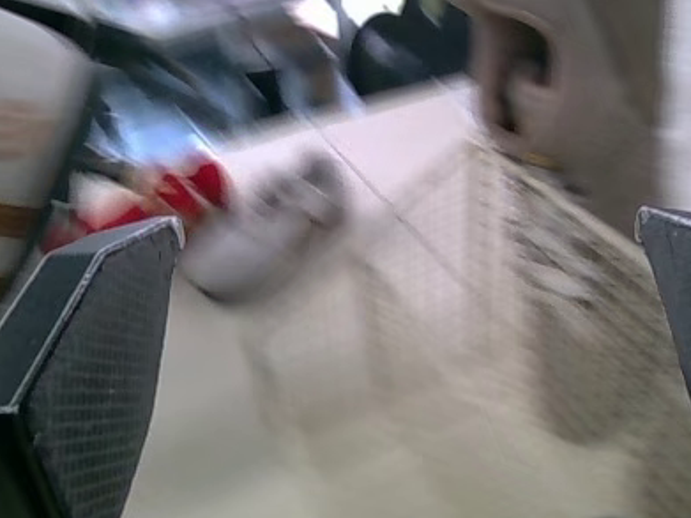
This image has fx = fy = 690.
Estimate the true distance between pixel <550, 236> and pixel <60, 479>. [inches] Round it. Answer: 11 inches
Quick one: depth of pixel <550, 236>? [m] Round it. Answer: 0.31 meters
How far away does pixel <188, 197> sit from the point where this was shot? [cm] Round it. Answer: 60 centimeters
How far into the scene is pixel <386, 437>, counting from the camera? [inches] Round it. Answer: 17 inches
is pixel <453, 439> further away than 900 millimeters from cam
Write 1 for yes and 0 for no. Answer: 0
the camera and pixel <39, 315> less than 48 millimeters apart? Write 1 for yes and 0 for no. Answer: 0
